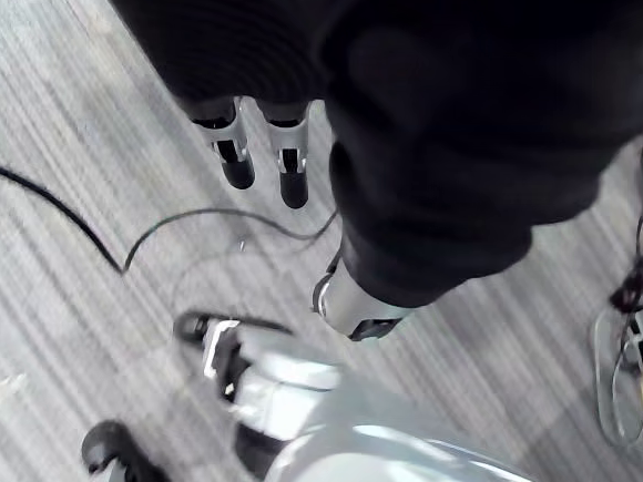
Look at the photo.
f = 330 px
(1) What's the distance to the spot at pixel (308, 417) from the camera position?
Solution: 28.1 cm from the camera.
(2) What's the distance to the spot at pixel (282, 214) from the camera position?
Solution: 63.8 cm from the camera.
(3) What's the distance to the spot at pixel (390, 222) from the camera position?
Solution: 8.2 cm from the camera.
(4) What's the distance to the spot at pixel (590, 262) from the camera position?
Solution: 80.5 cm from the camera.
(5) What's the distance to the spot at pixel (160, 338) from the camera position?
Solution: 55.5 cm from the camera.
